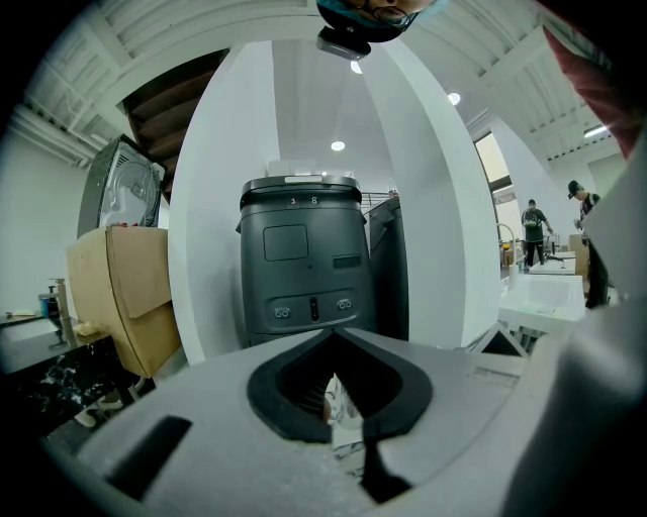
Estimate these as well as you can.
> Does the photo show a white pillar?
Yes
